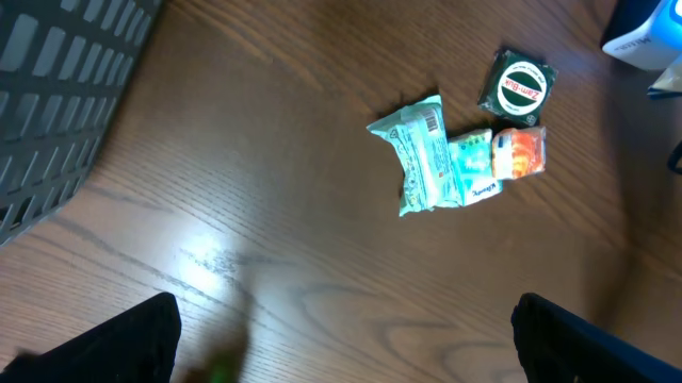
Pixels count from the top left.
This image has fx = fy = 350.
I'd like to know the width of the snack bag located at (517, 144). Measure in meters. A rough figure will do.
0.06
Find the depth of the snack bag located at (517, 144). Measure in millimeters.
356
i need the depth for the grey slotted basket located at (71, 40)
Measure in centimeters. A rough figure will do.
20
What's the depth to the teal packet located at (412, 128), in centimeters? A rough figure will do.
35
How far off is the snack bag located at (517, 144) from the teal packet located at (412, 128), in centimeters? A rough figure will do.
11
